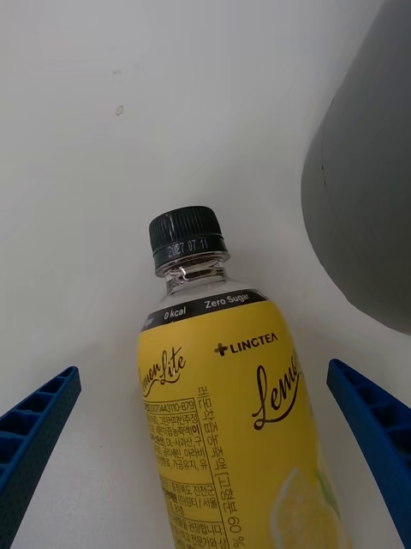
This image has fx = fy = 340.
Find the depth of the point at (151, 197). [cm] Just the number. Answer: 18.2
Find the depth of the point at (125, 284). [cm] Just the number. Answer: 17.3
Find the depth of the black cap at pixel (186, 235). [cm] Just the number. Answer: 13.1
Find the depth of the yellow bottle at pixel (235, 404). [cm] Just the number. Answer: 10.5
